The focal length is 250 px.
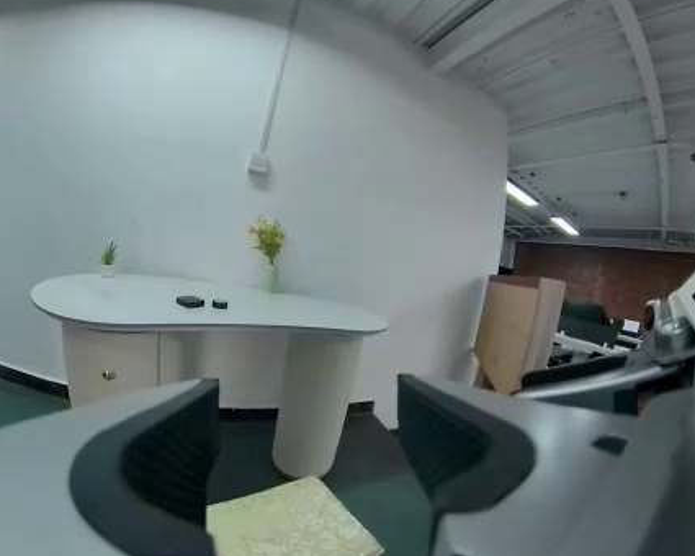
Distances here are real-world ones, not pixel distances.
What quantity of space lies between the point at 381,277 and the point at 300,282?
47.9 centimetres

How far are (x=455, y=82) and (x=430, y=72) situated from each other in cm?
26.0

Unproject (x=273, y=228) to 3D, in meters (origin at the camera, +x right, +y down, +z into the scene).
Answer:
(-0.314, -0.215, 1.010)

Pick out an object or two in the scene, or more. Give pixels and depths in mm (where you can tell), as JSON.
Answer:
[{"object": "stool", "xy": [291, 545]}, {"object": "table", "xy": [205, 306], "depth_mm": 672}]

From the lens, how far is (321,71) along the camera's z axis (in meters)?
1.068

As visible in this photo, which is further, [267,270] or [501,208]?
[501,208]

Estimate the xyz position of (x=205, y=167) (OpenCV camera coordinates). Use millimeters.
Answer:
(-623, -492, 918)

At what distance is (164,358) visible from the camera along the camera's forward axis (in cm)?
56.9

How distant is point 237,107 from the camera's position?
0.929 metres

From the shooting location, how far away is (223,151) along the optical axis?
0.940 meters

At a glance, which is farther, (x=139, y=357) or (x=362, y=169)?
(x=362, y=169)

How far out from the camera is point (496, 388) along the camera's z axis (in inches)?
47.96

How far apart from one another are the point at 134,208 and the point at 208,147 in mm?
429

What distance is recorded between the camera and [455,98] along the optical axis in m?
1.515

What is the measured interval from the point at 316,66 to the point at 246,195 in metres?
0.823

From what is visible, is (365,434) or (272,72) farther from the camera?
(365,434)

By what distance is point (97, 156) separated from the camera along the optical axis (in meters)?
0.679

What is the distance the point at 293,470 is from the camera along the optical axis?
893mm
